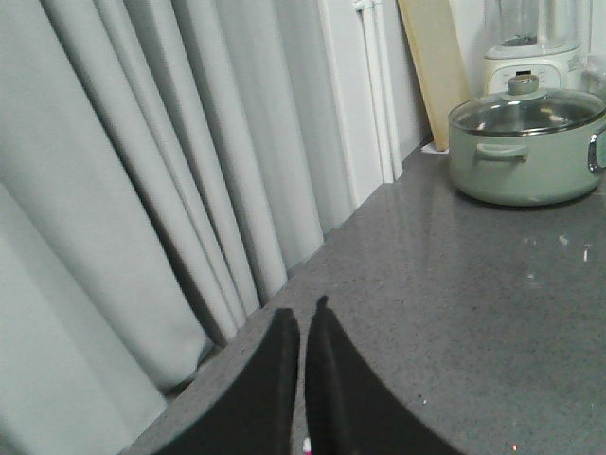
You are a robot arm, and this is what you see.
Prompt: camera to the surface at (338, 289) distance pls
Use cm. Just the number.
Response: 66

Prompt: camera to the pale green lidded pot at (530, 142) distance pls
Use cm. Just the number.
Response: 69

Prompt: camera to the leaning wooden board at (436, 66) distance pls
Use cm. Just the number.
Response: 98

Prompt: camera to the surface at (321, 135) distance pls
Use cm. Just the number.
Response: 79

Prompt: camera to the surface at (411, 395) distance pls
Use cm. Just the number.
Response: 47

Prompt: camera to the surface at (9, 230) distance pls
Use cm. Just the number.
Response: 36

